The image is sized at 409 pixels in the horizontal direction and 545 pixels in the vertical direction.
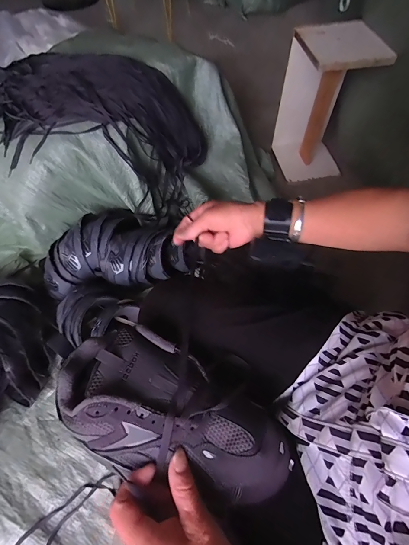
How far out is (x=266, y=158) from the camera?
3.517 ft

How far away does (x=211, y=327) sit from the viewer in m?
0.35

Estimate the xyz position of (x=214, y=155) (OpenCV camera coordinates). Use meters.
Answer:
(0.034, -0.412, 0.994)

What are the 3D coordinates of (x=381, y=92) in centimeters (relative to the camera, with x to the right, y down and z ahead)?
(50.4, -51.5, 79.0)

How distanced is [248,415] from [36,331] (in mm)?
602

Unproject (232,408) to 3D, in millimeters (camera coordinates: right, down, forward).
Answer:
(28, 136, 299)

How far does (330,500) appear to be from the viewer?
0.928 feet

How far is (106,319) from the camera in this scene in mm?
666

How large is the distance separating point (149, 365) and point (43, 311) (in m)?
0.56

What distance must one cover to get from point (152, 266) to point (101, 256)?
13.5cm

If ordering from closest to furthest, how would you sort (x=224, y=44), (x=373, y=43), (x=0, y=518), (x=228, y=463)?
(x=228, y=463) < (x=0, y=518) < (x=373, y=43) < (x=224, y=44)

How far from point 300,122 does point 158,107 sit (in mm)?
557

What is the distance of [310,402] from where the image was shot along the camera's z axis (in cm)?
33.8

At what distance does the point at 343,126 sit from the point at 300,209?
810 mm

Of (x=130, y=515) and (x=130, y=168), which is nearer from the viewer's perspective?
(x=130, y=515)

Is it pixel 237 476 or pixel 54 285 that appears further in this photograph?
pixel 54 285

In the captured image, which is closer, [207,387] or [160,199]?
[207,387]

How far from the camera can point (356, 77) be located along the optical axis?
786 millimetres

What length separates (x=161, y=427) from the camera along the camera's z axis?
0.930ft

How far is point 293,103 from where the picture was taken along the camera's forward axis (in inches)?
38.80

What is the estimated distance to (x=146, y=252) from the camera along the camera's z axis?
2.495 ft

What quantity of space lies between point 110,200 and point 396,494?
852 mm

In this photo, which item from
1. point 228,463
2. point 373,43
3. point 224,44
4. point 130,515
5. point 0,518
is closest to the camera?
point 130,515
